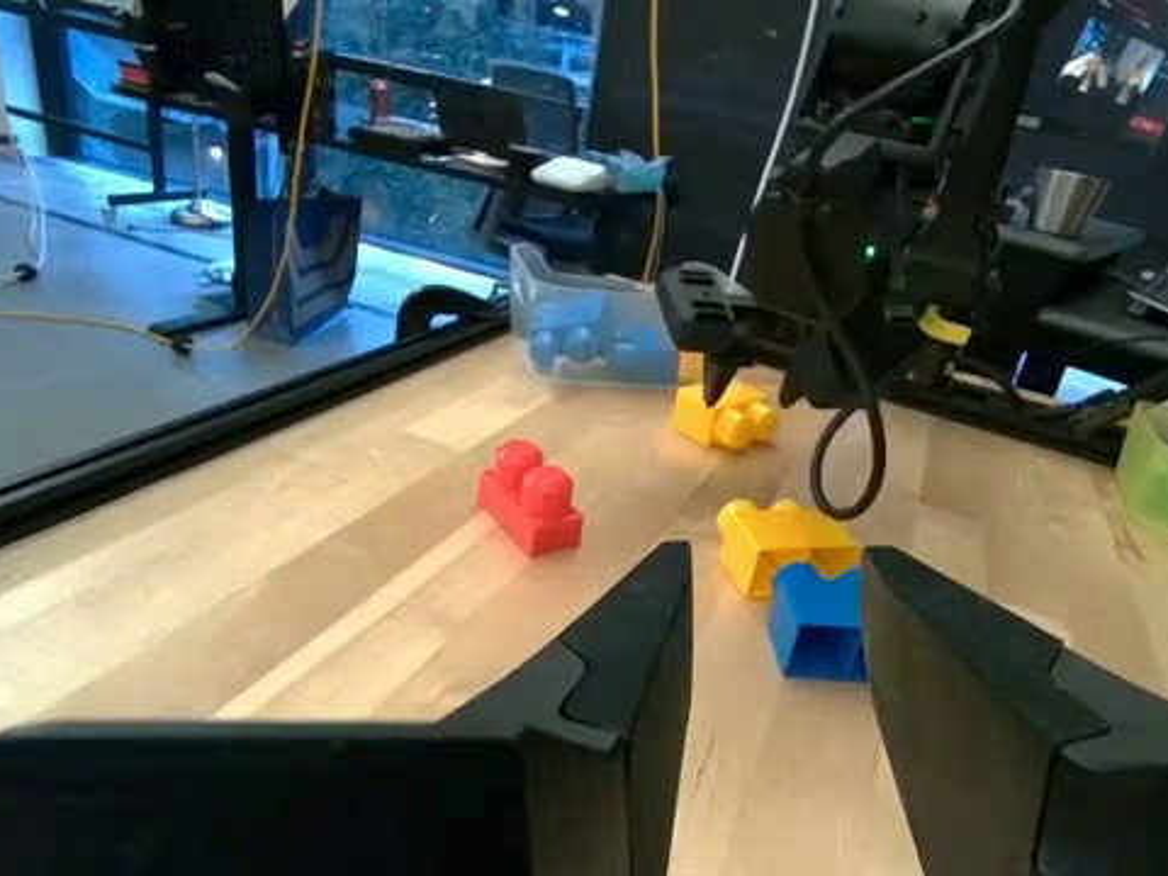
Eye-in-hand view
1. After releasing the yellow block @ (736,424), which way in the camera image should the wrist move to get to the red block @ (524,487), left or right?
left
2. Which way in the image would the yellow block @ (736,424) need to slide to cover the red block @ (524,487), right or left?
left
